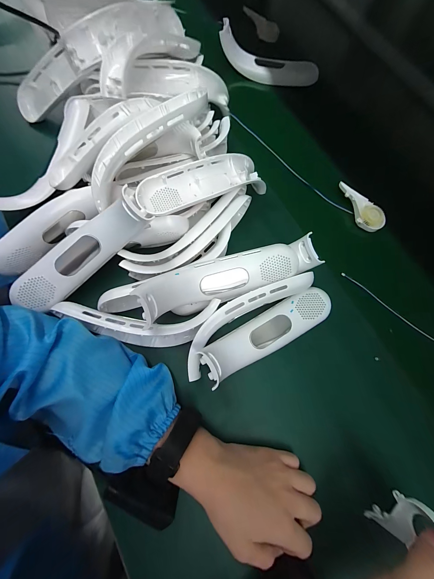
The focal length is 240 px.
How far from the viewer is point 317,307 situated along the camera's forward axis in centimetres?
30.8

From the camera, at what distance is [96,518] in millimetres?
316

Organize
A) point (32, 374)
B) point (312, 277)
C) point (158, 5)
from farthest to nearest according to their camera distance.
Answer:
1. point (158, 5)
2. point (312, 277)
3. point (32, 374)

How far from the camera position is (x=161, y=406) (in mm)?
233

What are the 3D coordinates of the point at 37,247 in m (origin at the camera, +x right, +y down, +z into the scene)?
(-0.233, -0.055, 0.306)

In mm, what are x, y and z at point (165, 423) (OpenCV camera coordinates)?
(-51, 133, 234)

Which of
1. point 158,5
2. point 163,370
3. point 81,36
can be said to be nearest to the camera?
point 163,370

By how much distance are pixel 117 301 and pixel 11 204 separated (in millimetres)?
197

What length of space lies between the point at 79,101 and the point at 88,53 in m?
0.076

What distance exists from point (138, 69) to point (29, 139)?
293 mm

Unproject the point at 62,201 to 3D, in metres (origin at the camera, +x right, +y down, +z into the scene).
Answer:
(-0.196, -0.111, 0.299)

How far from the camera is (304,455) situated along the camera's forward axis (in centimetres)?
26.8

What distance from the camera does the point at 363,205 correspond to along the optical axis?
382 mm

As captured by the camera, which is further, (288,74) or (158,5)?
(288,74)

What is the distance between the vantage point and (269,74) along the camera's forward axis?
1.507 feet

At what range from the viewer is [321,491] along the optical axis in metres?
0.246

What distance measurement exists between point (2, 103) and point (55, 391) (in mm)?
558

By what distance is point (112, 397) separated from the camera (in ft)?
0.735

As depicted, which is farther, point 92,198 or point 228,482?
point 92,198

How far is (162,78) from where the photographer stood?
0.359 meters

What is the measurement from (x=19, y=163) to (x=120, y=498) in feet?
2.038

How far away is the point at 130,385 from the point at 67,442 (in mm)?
81

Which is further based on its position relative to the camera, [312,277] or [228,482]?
[312,277]
